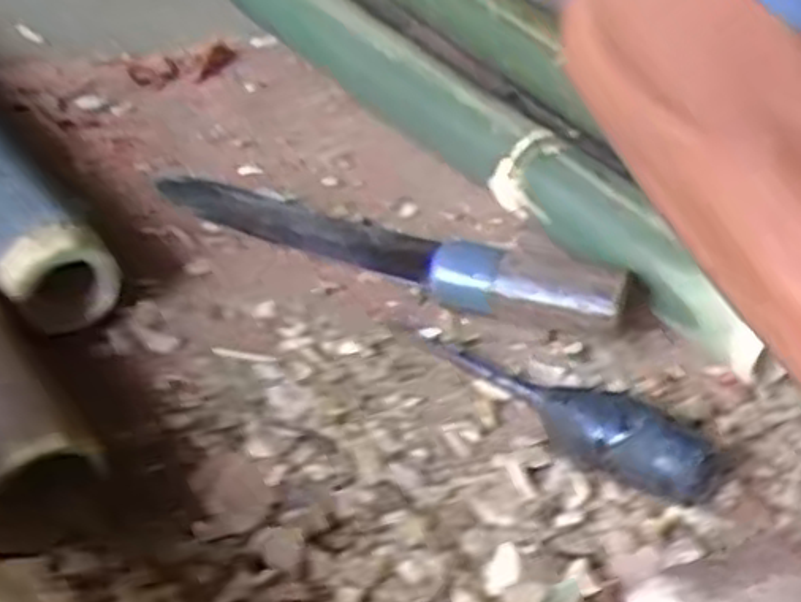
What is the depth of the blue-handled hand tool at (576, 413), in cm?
52.5
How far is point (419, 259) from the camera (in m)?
0.60
